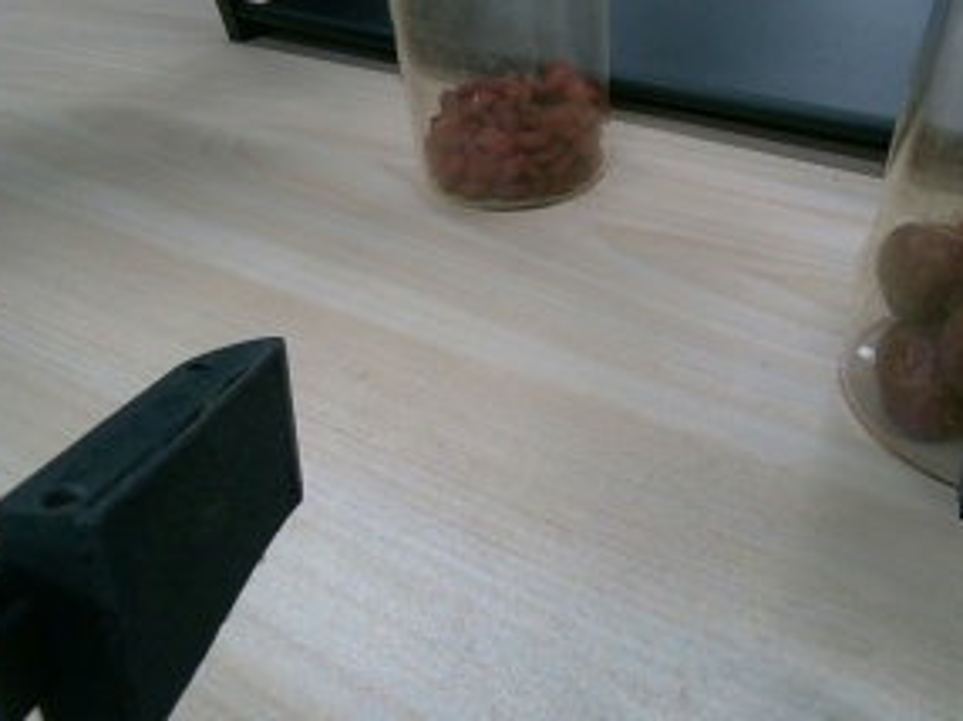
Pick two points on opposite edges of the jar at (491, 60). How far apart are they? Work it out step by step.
Actual size ≈ 6.2 cm
Endpoints: (402, 60), (607, 60)
Size in the image = 607 − 402 = 205 px
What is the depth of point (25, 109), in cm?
31.5
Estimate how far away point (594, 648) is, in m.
0.13
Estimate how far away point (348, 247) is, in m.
0.22
